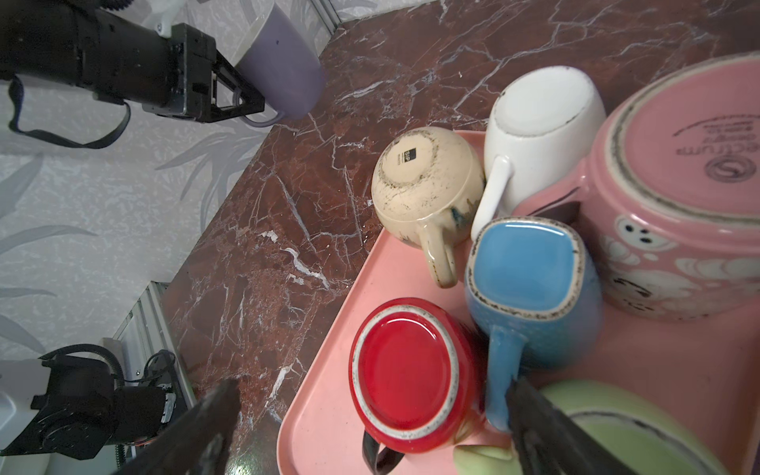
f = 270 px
If someone slid the purple mug @ <278, 65> farther out on the gripper's same side, would it move right or left as seen by the camera? left
If the tray @ <687, 365> were nudged away from the picture's centre line, which way would it travel, right or left? right
If this photo were flipped upside down, would the purple mug @ <278, 65> appear below the beige mug @ <428, 179>? yes
If a level laser beam moves upward across the image from its bottom, which of the purple mug @ <278, 65> or the beige mug @ <428, 179> does it cross first? the beige mug
If the beige mug @ <428, 179> were knocked directly away from the purple mug @ <278, 65>, would it slide toward the right or left edge of the picture? right
